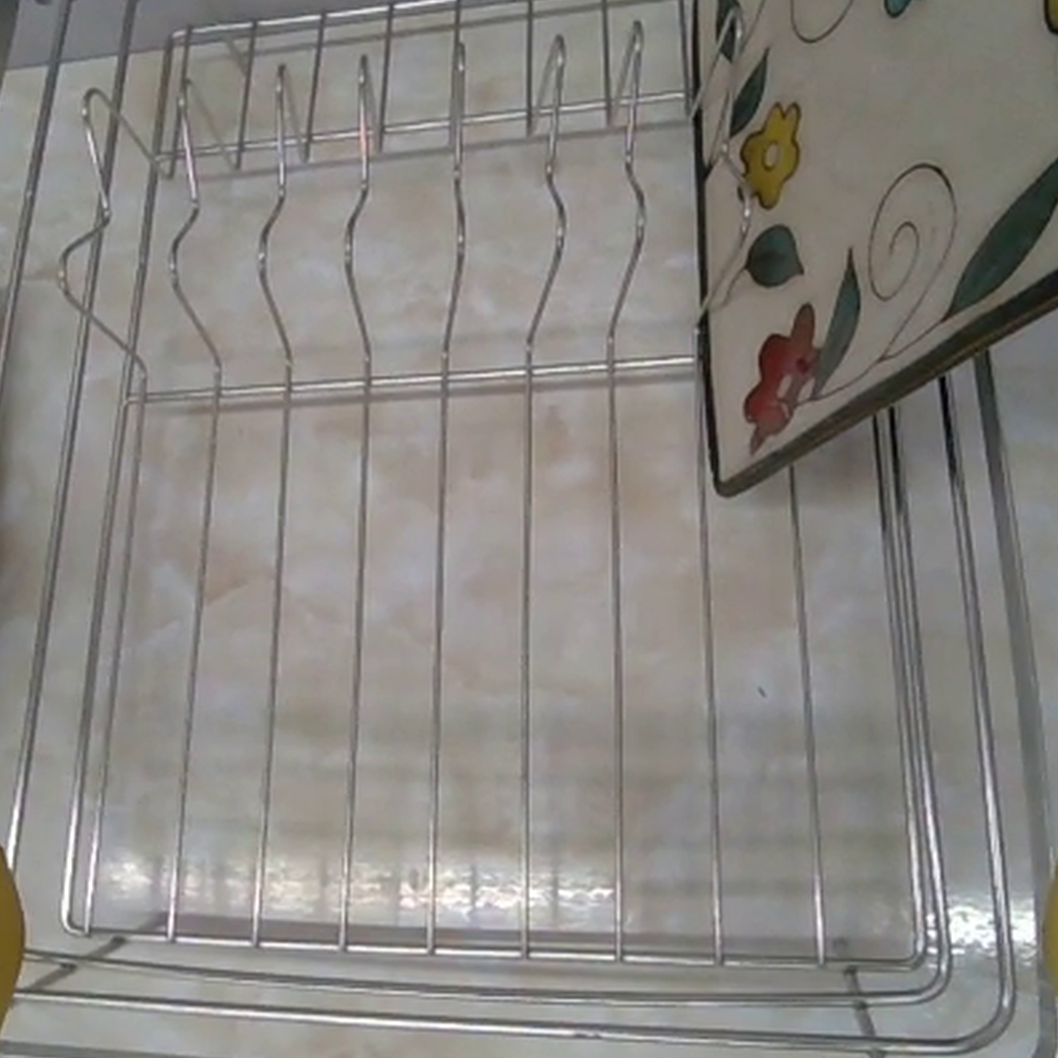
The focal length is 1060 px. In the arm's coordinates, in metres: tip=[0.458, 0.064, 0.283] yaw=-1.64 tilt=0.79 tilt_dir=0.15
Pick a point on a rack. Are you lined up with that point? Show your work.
Rack: pixel (399, 730)
Going straight down, the gripper lands at: (707, 854)
Gap right in the image ≈ -0.106 m
Gap up in the image ≈ 0.042 m
Image right, in the arm's axes = (cos(yaw), sin(yaw)) = (cos(-1.64), sin(-1.64)) = (-0.069, -0.998)
Image up, in the arm's axes = (-sin(yaw), cos(yaw)) = (0.998, -0.069)
Move = gap right · image right + gap up · image up = -0.106 · (-0.069, -0.998) + 0.042 · (0.998, -0.069) = (0.049, 0.103) m
New position = tip + move = (0.458, 0.064) + (0.049, 0.103) = (0.507, 0.167) m
Length of the move = √(0.049² + 0.103²) = 0.114 m
Lined up (within 0.02 m)? 0.114 ≥ 0.02, so no
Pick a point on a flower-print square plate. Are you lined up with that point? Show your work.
Flower-print square plate: pixel (992, 68)
Going straight down, the gripper lands at: (707, 854)
Gap right in the image ≈ 0.083 m
Gap up in the image ≈ 0.168 m
Image right, in the arm's axes = (cos(yaw), sin(yaw)) = (cos(-1.64), sin(-1.64)) = (-0.069, -0.998)
Image up, in the arm's axes = (-sin(yaw), cos(yaw)) = (0.998, -0.069)
Move = gap right · image right + gap up · image up = 0.083 · (-0.069, -0.998) + 0.168 · (0.998, -0.069) = (0.162, -0.094) m
New position = tip + move = (0.458, 0.064) + (0.162, -0.094) = (0.620, -0.030) m
Length of the move = √(0.162² + (-0.094)²) = 0.187 m
Lined up (within 0.02 m)? 0.187 ≥ 0.02, so no
